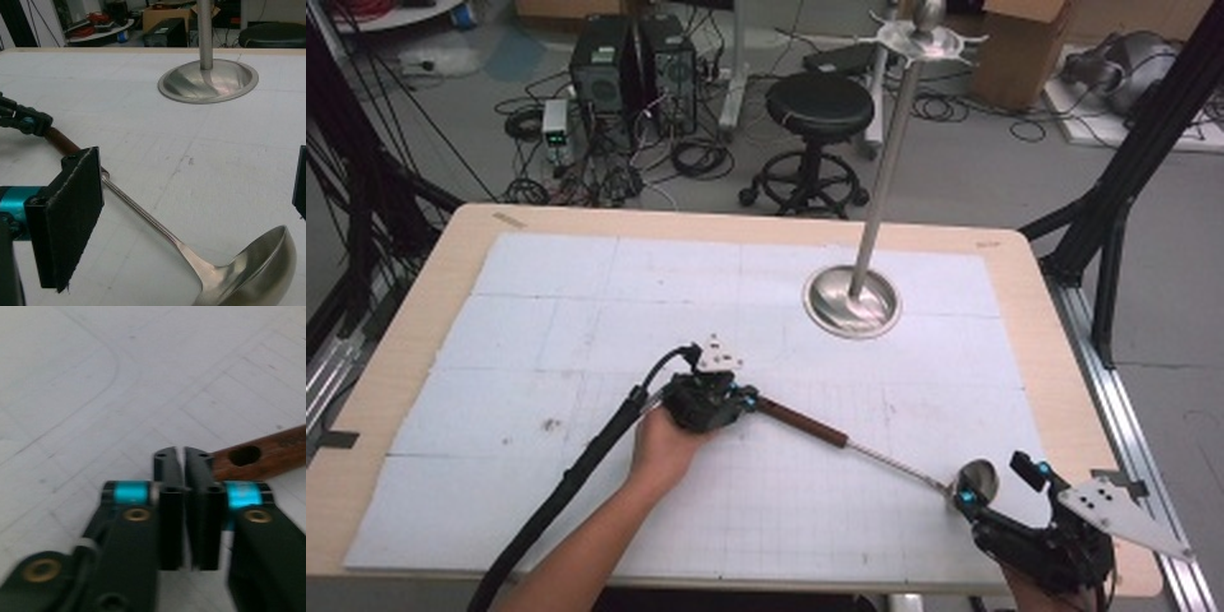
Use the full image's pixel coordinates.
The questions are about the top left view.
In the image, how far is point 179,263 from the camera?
0.618 ft

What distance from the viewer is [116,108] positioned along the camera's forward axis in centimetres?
38.1

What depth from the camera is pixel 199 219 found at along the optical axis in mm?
213

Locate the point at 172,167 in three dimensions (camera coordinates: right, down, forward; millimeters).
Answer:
(19, 14, 267)

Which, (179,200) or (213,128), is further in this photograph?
(213,128)

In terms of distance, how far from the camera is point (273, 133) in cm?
28.2

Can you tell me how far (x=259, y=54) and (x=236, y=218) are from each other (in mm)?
354

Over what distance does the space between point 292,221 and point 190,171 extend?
9.7 cm

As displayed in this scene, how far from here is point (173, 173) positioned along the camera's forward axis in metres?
0.259

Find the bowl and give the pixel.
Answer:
(253, 270)

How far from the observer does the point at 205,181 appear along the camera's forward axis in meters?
0.244

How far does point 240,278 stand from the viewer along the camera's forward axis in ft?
0.541

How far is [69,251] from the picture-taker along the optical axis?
77 mm

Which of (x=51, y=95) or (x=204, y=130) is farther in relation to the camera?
(x=51, y=95)

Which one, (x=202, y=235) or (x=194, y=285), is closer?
(x=194, y=285)

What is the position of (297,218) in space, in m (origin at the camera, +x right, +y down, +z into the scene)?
(0.107, 0.049, 0.198)

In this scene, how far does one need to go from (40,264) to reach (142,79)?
403mm

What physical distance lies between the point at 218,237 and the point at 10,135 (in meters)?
0.301
